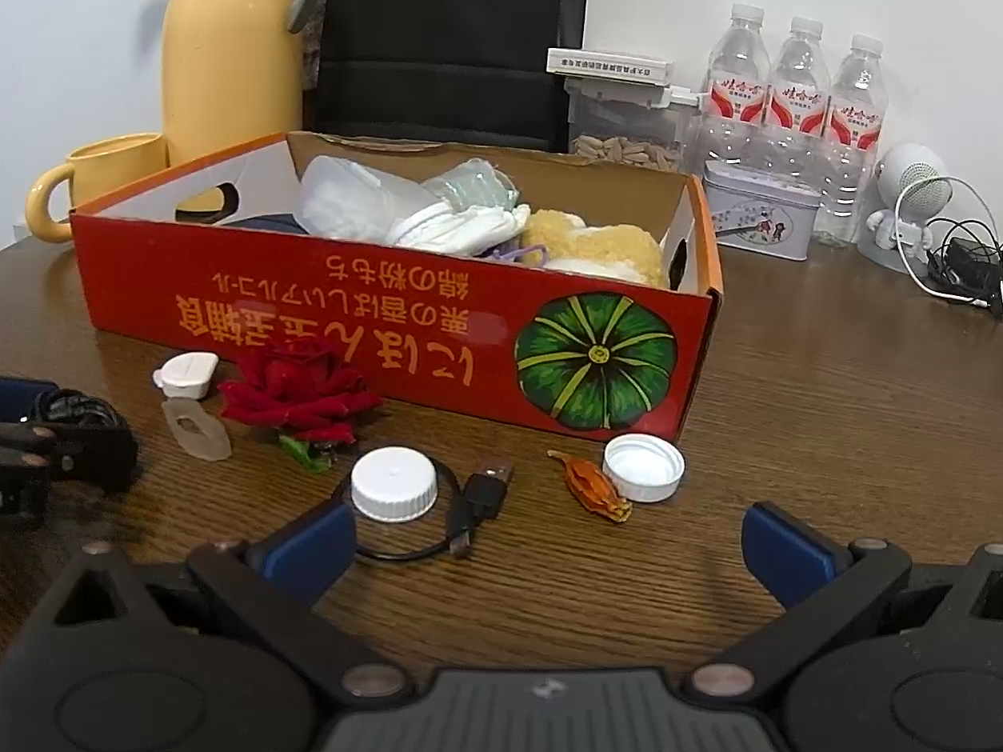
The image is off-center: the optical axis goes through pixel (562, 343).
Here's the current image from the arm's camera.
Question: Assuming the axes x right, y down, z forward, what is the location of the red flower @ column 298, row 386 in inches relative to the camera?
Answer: (-3.6, 0.3, 8.0)

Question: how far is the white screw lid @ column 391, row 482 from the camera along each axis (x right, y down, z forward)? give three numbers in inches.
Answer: (-2.1, 1.6, 7.6)

